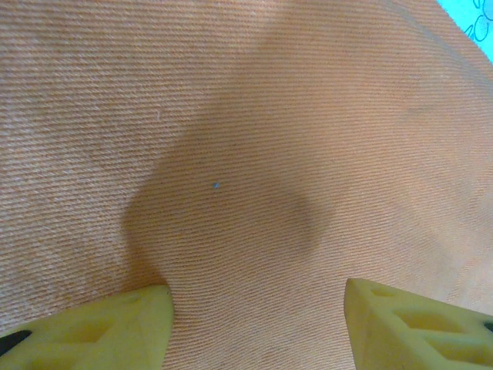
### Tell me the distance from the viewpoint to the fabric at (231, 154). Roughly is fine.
4 inches

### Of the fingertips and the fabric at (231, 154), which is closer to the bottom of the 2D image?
the fingertips

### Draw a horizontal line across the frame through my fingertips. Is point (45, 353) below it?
yes

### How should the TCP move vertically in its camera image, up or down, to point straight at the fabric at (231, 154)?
up

